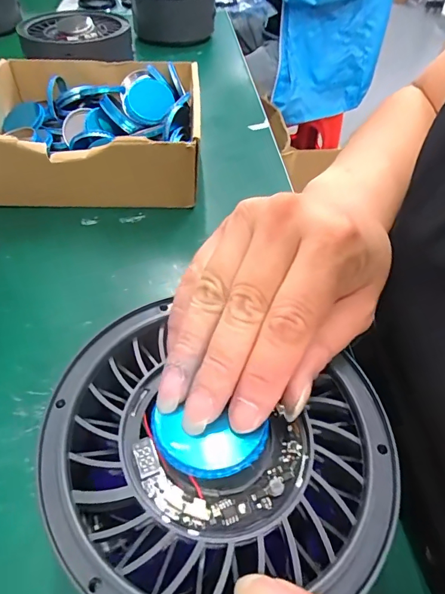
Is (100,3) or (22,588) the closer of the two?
(22,588)

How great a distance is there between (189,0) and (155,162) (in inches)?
18.39

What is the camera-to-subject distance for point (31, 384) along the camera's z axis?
0.815 ft

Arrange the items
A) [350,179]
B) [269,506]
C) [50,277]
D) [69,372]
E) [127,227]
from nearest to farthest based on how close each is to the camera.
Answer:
1. [269,506]
2. [69,372]
3. [350,179]
4. [50,277]
5. [127,227]

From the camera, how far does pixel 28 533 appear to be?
0.199 m

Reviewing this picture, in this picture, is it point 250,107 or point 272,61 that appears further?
point 272,61

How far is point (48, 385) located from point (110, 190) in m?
0.178

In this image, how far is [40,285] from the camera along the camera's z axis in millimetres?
301

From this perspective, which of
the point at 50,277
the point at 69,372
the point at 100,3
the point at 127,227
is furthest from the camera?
the point at 100,3

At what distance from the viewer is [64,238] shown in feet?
1.106

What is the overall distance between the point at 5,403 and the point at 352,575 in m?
0.200

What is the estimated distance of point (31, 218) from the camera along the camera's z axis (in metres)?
0.357

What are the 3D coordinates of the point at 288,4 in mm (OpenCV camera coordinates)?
(168, -760, 1029)

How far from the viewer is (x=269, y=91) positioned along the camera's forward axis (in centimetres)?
111.8

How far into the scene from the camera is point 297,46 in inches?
43.03

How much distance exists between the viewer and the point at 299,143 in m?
1.766

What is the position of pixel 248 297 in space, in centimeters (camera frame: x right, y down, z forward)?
(1.0, 0.0, 16.5)

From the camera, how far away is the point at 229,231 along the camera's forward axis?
7.30 inches

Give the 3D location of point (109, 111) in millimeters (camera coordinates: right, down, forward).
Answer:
(-111, -180, 380)

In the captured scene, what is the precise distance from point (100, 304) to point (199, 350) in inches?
5.82

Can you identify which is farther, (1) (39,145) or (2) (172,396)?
(1) (39,145)

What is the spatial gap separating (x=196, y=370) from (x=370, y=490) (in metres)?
0.078

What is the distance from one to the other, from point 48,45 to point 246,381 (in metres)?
0.478
